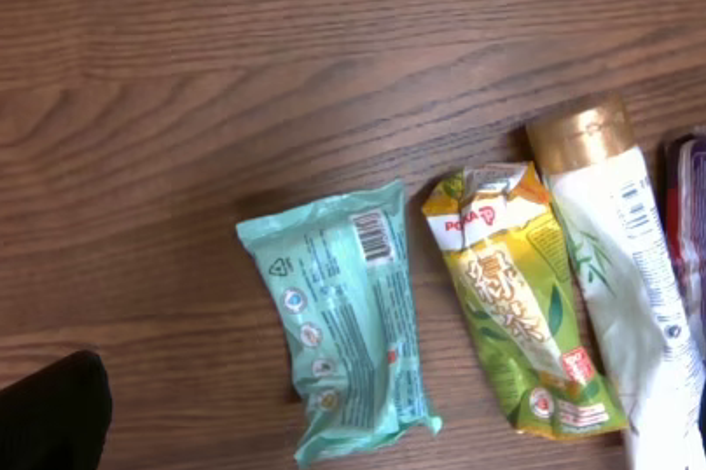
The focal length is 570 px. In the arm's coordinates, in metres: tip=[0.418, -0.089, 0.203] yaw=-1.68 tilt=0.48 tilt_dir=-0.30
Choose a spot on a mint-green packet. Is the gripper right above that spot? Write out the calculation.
Mint-green packet: at (327, 248)
Where the gripper would land: (358, 259)
Error right in the picture ~ -0.015 m
Error up in the picture ~ 0.005 m
Picture right, in the arm's axes = (cos(yaw), sin(yaw)) = (cos(-1.68), sin(-1.68)) = (-0.109, -0.994)
Picture up, in the arm's axes = (-sin(yaw), cos(yaw)) = (0.994, -0.109)
Move = error right * picture right + error up * picture up = -0.015 * (-0.109, -0.994) + 0.005 * (0.994, -0.109) = (0.007, 0.014) m
Target = tip + move = (0.418, -0.089) + (0.007, 0.014) = (0.425, -0.075) m
Length of the move = sqrt(0.007**2 + 0.014**2) = 0.016 m
Lined up (within 0.02 m)? 0.016 < 0.02, so yes
